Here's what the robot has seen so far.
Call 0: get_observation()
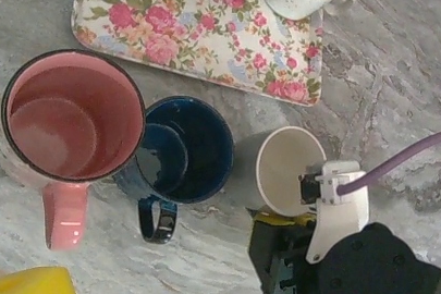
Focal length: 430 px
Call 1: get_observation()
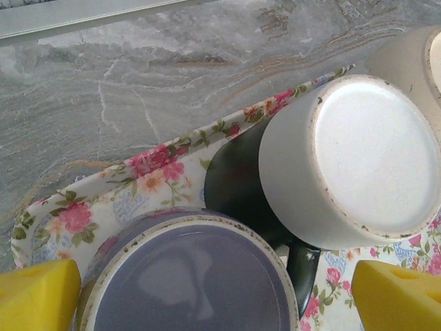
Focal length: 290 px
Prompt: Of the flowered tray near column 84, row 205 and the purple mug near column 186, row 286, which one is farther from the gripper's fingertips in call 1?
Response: flowered tray

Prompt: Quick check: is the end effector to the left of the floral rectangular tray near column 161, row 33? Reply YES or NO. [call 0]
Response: NO

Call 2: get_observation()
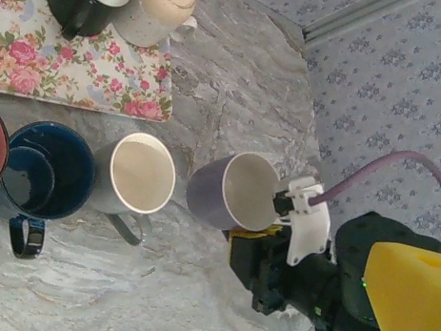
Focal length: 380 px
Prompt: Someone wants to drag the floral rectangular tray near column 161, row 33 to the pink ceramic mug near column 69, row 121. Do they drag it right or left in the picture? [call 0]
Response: left

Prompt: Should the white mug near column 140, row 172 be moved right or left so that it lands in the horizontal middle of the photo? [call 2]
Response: right

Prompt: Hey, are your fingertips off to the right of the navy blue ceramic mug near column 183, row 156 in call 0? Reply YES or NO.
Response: YES

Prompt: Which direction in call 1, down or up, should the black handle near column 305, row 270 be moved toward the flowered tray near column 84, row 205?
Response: up

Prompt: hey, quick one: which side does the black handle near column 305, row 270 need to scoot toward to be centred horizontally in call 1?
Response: left

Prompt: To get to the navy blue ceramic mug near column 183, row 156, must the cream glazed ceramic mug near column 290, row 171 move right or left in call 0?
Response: left

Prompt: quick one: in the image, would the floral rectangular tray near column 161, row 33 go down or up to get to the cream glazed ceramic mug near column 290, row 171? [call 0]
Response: down

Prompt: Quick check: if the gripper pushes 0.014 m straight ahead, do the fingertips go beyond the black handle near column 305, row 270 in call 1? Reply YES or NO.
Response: NO

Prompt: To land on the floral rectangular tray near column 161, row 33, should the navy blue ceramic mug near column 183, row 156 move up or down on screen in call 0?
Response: up

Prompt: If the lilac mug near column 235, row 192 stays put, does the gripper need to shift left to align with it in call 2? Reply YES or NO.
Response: NO

